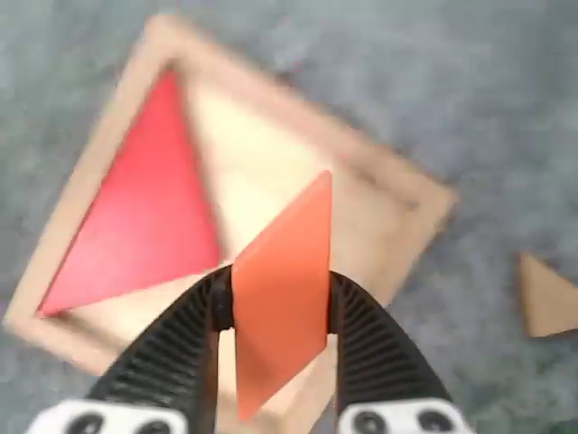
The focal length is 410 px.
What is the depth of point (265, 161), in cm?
15.3
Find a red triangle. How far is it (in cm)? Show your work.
Position in the image: (144, 207)
Opposite edges: (100, 189), (220, 250)
Span in the image = √((220 − 100)² + (250 − 189)²) = 135 px
Actual span ≈ 4.9 cm
Depth = focal length × actual span ÷ span in the image = 410 × 4.9 ÷ 135 = 14.9 cm
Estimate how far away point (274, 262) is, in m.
0.110
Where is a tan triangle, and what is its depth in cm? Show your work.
Position in the image: (545, 295)
Opposite edges: (547, 266), (547, 335)
Span in the image = 335 − 266 = 69 px
Actual span ≈ 2.8 cm
Depth = focal length × actual span ÷ span in the image = 410 × 2.8 ÷ 69 = 16.6 cm
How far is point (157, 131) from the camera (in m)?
0.147
